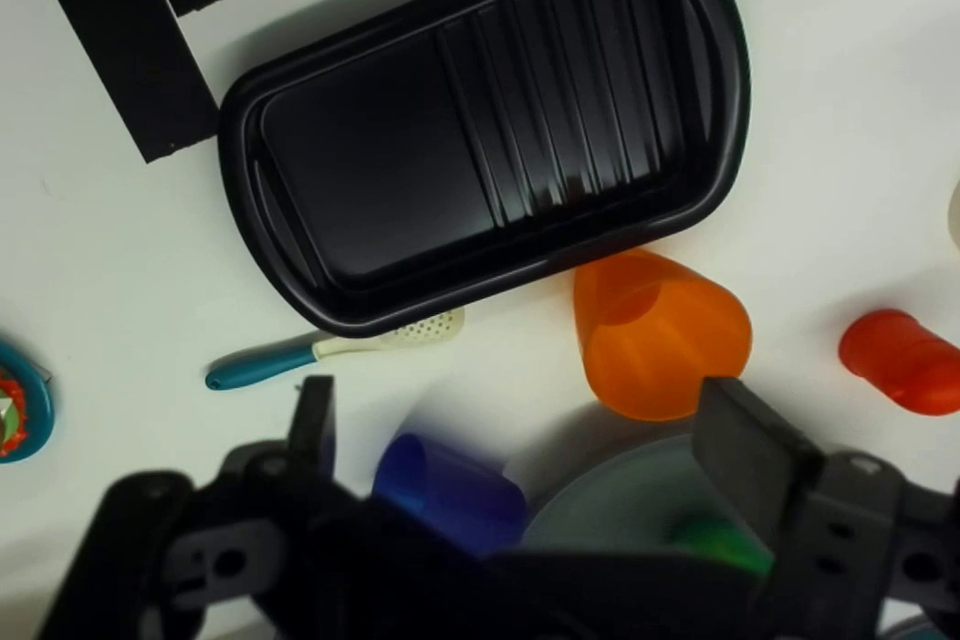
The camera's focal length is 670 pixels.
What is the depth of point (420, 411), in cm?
43.1
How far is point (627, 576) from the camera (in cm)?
9.2
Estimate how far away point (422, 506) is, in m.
0.39
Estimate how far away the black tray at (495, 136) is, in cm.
31.6
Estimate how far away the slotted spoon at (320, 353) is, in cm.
40.6
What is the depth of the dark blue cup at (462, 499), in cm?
41.3
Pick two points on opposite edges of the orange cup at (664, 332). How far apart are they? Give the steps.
Physical span ≈ 8.3 cm
Opposite edges: (650, 253), (680, 417)
Span in pixels = √((680 − 650)² + (417 − 253)²) = 167 px
